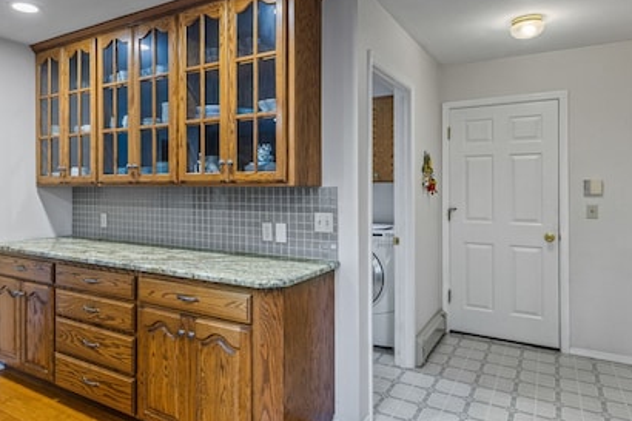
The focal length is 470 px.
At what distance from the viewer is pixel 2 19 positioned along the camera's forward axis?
2.65 meters

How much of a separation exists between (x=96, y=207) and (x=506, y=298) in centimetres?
333

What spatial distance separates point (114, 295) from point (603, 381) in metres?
3.11

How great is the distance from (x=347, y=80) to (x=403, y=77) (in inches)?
32.7

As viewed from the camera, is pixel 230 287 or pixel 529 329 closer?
pixel 230 287

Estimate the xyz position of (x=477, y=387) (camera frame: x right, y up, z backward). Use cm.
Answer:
(100, -111, -309)

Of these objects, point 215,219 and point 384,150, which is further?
point 384,150

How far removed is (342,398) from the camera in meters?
2.48

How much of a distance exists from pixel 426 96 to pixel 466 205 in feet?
3.30

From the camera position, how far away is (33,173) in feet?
10.7

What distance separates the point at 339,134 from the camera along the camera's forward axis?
240 cm

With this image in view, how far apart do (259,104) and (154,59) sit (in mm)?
832

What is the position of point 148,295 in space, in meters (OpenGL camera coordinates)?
(-0.84, -0.42, -2.28)

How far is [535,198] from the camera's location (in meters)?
3.83

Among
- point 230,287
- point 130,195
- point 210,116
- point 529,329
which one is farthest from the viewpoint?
point 529,329

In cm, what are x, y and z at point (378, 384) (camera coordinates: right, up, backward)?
(39, -111, -308)

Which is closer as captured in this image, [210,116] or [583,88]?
[210,116]

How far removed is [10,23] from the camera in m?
2.73

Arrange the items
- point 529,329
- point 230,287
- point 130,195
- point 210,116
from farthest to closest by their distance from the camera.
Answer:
point 529,329 → point 130,195 → point 210,116 → point 230,287

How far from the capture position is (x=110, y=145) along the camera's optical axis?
2.89m

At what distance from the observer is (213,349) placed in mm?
2097

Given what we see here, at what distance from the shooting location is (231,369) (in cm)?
205

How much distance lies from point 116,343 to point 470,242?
9.53ft
